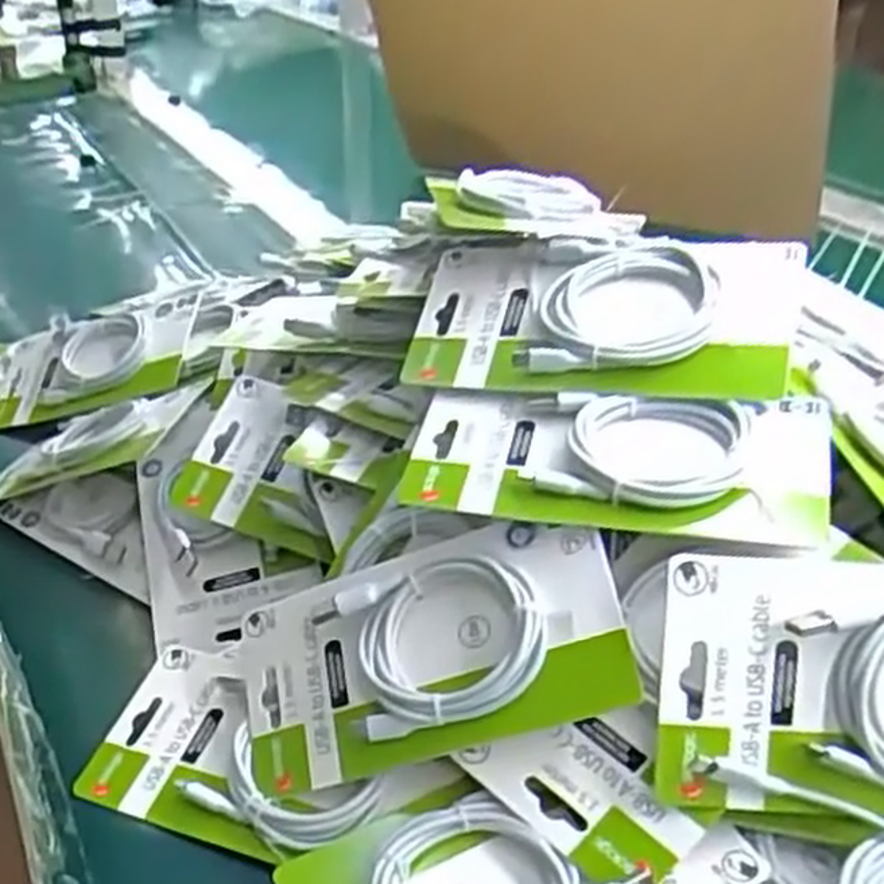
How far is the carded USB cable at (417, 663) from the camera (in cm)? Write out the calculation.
Opposite edges: (246, 701), (620, 600)
Physical size ≈ 17.6 cm
Apparent size = √((620 − 246)² + (701 − 600)²) = 387 px
Focal length ≈ 1050 px
Distance = focal length × physical size / apparent size = 1050 × 17.6 / 387 = 47.8 cm
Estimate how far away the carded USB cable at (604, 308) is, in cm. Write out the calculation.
Opposite edges: (422, 308), (797, 321)
Physical size ≈ 18.6 cm
Apparent size = √((797 − 422)² + (321 − 308)²) = 375 px
Distance = focal length × physical size / apparent size = 1050 × 18.6 / 375 = 52.1 cm
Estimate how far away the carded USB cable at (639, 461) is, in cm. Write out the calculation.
Opposite edges: (402, 472), (830, 477)
Physical size ≈ 19.6 cm
Apparent size = √((830 − 402)² + (477 − 472)²) = 428 px
Distance = focal length × physical size / apparent size = 1050 × 19.6 / 428 = 48.1 cm
